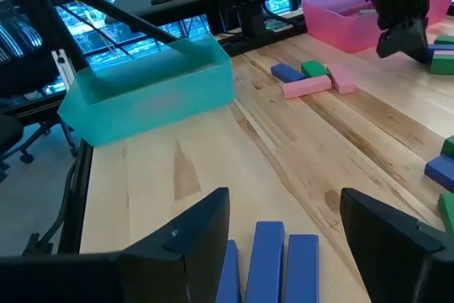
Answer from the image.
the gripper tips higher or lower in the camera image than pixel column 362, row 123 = lower
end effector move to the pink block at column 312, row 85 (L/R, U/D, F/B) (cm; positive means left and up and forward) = (-5.8, 0.4, 33.1)
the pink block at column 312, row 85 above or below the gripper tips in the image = above
